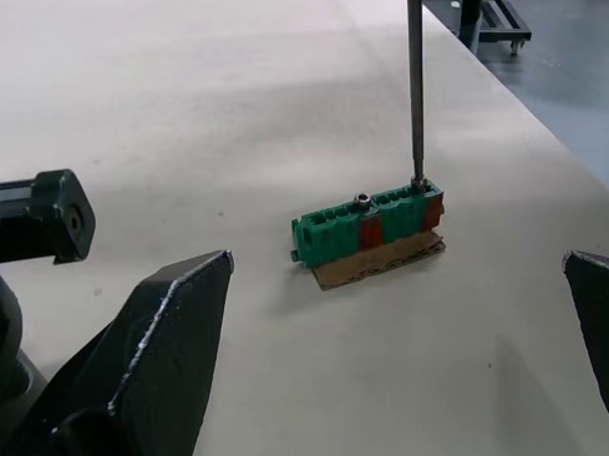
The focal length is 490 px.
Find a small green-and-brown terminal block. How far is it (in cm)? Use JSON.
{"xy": [329, 234], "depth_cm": 14.1}
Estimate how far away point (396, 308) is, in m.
0.133
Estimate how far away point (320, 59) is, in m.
0.256
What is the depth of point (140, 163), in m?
0.186
